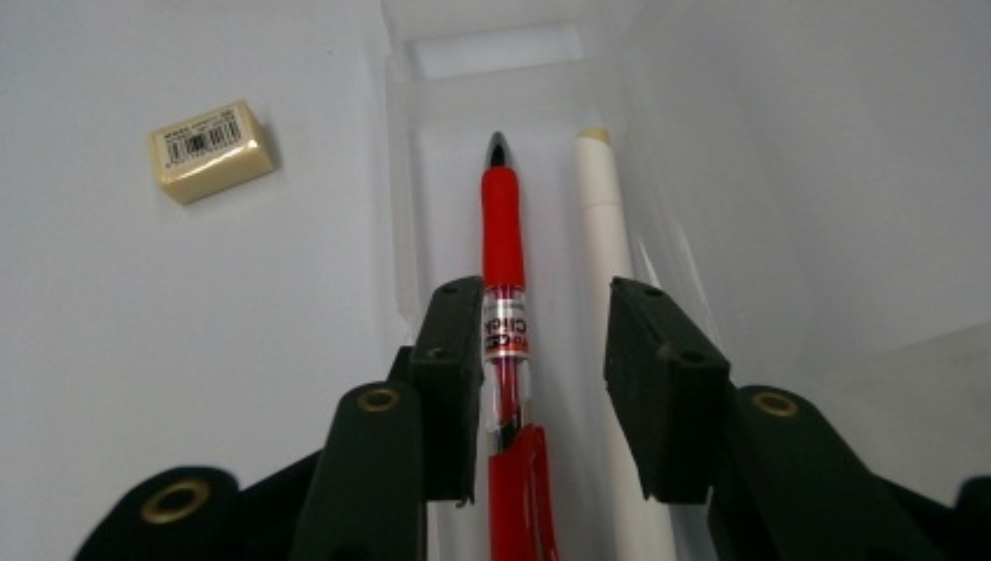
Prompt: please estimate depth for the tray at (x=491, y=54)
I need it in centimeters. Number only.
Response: 18.6

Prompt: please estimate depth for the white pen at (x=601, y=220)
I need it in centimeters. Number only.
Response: 14.7

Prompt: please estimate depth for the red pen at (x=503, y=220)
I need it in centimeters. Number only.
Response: 14.5

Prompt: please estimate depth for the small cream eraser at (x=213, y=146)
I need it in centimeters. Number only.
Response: 15.8

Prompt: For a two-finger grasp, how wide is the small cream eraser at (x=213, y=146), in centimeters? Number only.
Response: 3.4

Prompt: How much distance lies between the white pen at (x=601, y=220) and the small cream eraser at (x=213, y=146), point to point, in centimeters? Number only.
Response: 12.2

